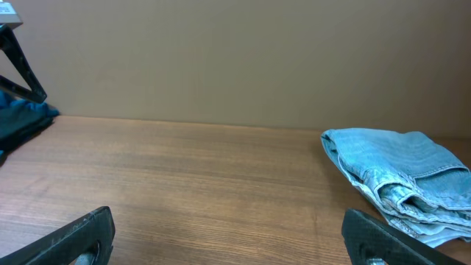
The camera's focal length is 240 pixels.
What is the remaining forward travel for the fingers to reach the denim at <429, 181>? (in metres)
0.225 metres
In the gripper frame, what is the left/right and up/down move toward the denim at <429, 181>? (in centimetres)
right: 29.6 centimetres, then down: 14.6 centimetres
